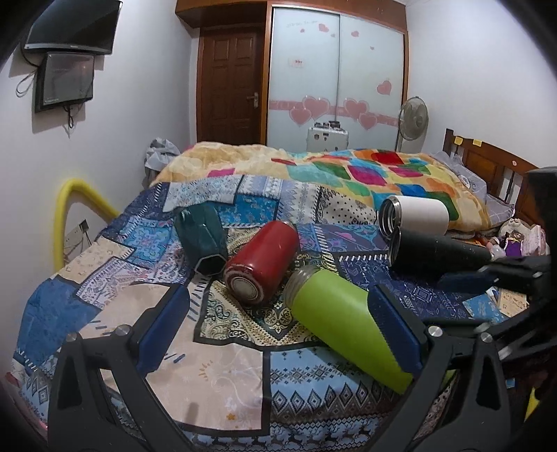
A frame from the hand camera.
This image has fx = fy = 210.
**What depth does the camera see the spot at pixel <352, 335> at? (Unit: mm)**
~148 mm

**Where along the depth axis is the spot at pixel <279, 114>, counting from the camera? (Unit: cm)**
~195.7 cm

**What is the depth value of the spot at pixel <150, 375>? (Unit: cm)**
~12.9 cm

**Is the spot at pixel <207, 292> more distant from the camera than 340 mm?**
No

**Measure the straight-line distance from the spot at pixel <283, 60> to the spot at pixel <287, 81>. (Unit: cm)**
~23.8 cm

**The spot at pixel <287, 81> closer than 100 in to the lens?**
Yes

